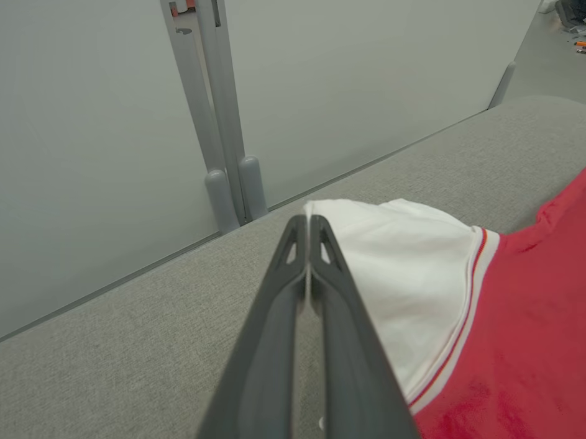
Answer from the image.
Q: The surface at 279,66 is how far from the camera in centimetres?
A: 48.0
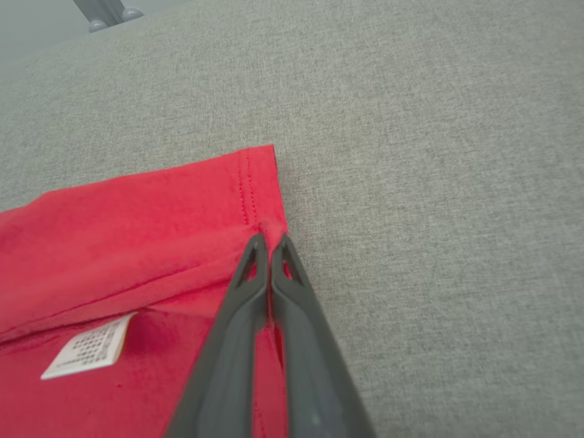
Q: The surface at 444,263 is how far from the camera in centimetres?
A: 13.3
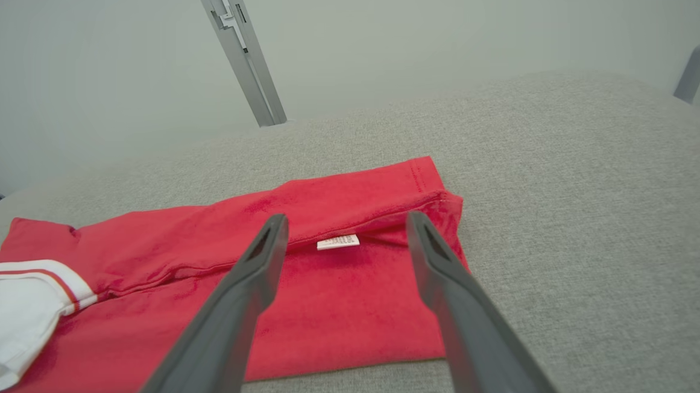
Q: The surface at 351,243 is how far from the camera in centimetres?
A: 19.0
